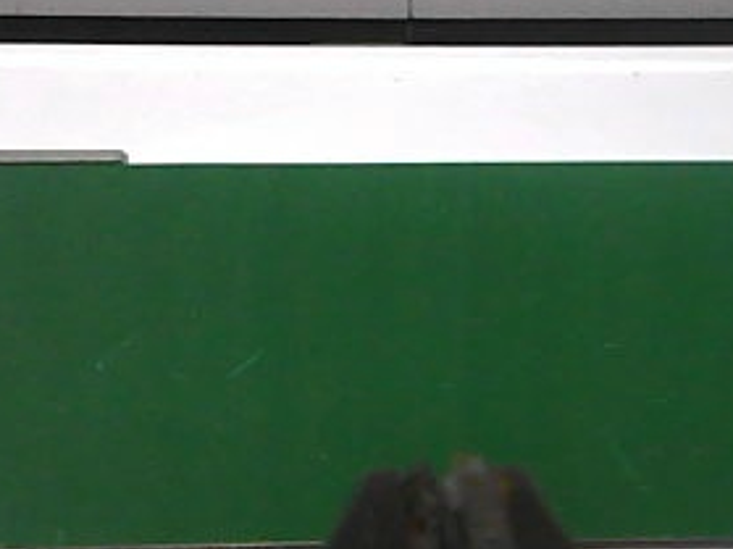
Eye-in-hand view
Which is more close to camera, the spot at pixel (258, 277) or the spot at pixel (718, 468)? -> The spot at pixel (718, 468)
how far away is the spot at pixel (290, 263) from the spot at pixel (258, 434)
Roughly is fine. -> 6 cm
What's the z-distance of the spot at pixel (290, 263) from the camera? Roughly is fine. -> 38 cm
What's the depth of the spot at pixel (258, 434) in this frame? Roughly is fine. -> 34 cm
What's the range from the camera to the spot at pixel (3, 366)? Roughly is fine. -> 35 cm
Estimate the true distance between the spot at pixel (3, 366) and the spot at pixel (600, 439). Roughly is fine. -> 16 cm
